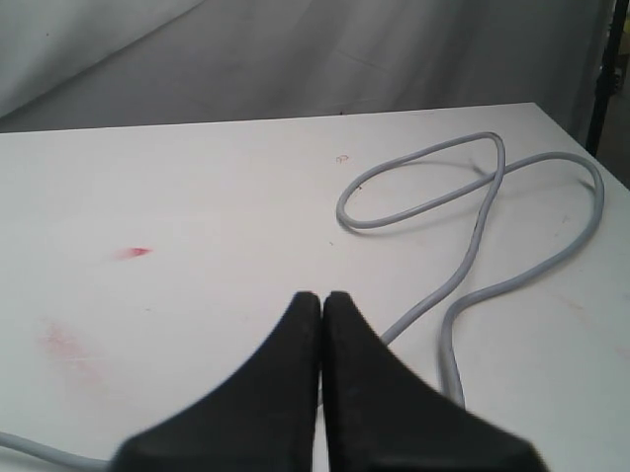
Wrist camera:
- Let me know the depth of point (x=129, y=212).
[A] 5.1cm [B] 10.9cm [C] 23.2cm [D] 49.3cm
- [D]
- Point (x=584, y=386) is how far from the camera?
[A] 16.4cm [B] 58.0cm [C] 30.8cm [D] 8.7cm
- [C]
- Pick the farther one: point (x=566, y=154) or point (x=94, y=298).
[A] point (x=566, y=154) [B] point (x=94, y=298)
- [A]
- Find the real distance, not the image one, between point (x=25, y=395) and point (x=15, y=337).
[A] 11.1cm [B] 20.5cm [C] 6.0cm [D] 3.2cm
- [C]
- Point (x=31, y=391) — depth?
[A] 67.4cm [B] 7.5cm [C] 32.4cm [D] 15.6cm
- [C]
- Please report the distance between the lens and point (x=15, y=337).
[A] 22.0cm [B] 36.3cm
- [B]
